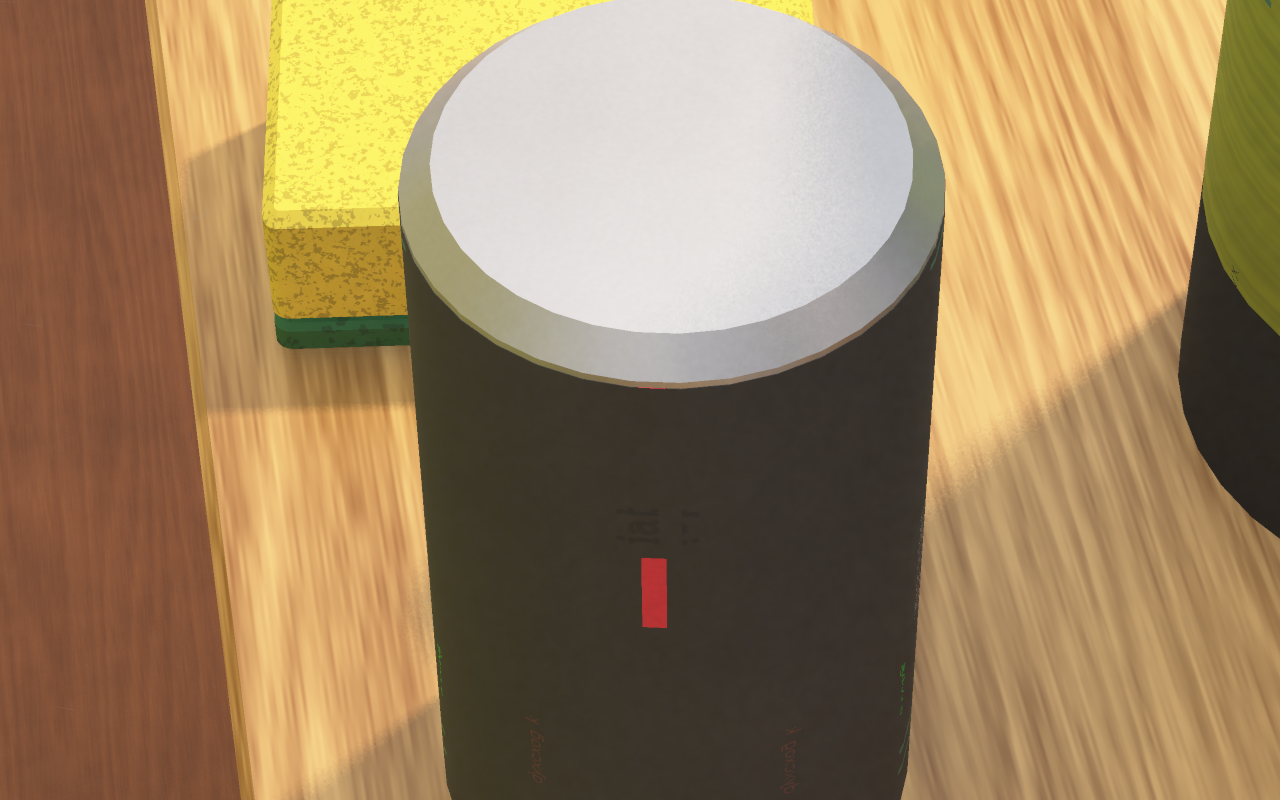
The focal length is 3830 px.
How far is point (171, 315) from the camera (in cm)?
167.4
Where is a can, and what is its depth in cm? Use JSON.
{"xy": [673, 405], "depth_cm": 44.2}
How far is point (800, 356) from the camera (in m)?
0.442
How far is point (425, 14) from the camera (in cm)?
61.3
